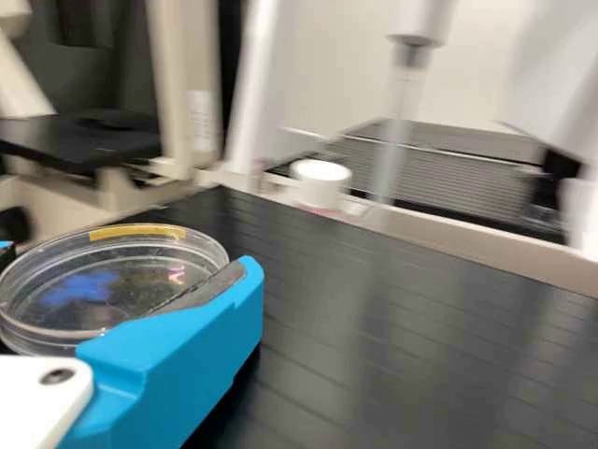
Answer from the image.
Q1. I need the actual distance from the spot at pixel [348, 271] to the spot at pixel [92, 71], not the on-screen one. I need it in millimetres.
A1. 923 mm.

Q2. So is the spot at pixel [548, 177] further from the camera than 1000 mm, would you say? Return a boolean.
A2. False

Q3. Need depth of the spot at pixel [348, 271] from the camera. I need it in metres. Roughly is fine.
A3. 0.26 m.

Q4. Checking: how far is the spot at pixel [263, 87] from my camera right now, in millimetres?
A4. 384 mm.

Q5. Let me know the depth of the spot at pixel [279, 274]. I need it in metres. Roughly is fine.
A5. 0.25 m.

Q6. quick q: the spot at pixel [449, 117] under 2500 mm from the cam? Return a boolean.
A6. True

